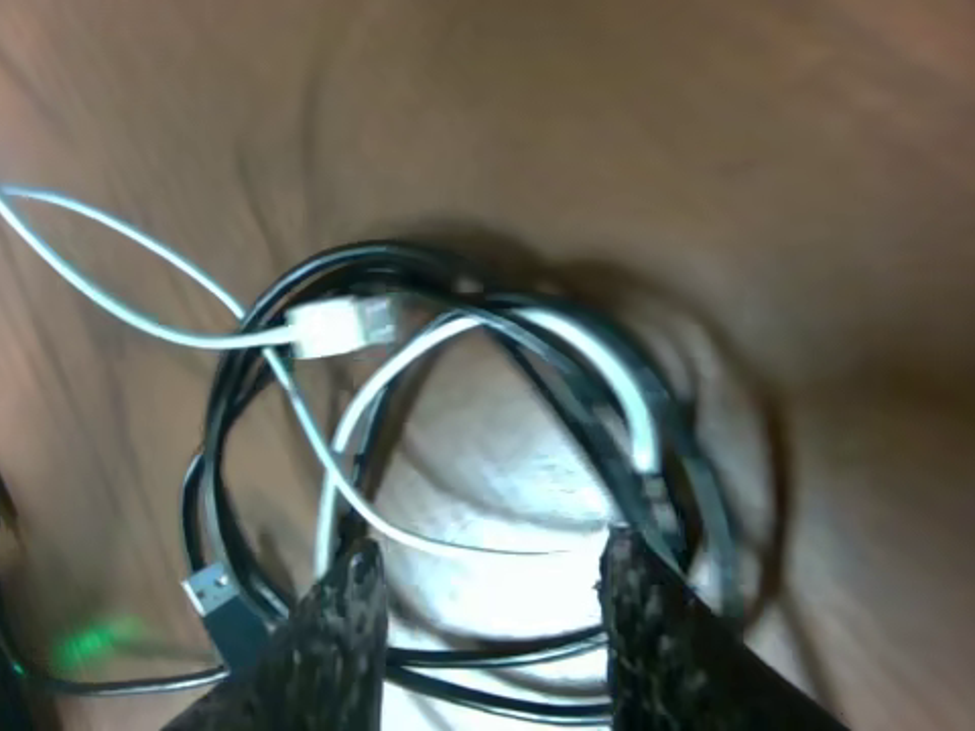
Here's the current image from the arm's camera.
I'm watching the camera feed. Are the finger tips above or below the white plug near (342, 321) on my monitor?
Below.
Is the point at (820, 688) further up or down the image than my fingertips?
Down.
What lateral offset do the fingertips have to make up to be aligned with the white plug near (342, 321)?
Left by 4 centimetres.
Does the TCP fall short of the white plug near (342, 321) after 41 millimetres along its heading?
Yes.
